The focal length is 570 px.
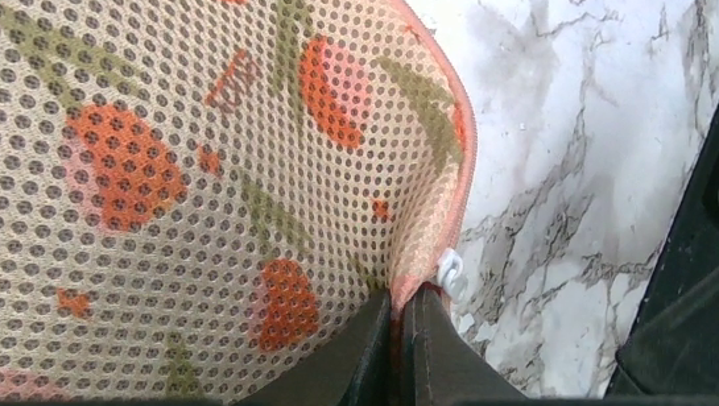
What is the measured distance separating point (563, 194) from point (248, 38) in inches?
6.36

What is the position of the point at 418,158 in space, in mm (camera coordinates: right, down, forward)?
(16, -12, 154)

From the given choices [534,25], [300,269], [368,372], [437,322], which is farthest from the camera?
[534,25]

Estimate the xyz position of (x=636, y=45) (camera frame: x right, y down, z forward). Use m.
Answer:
(0.143, -0.082, 0.283)

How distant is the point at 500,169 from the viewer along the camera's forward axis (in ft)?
0.76

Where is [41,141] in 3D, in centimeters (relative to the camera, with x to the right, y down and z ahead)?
(-5.8, -1.1, 11.3)

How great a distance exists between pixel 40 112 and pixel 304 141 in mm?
55

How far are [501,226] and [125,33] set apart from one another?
0.16m

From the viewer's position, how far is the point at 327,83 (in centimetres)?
15.2

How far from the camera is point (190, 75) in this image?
0.13 metres

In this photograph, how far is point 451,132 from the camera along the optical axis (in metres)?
0.15

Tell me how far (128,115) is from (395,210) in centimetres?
6.7

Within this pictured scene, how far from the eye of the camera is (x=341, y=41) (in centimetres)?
15.4

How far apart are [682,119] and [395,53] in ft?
0.70

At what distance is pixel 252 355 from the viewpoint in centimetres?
13.0

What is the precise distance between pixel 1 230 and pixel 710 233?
315 millimetres

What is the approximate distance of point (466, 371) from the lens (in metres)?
0.09

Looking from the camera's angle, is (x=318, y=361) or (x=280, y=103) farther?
(x=280, y=103)

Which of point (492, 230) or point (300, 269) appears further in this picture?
point (492, 230)

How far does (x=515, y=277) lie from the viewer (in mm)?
229

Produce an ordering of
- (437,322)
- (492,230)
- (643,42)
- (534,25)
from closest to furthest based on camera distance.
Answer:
(437,322) < (492,230) < (534,25) < (643,42)

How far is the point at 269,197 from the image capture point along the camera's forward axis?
13.4 centimetres

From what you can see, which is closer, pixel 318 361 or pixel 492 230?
pixel 318 361
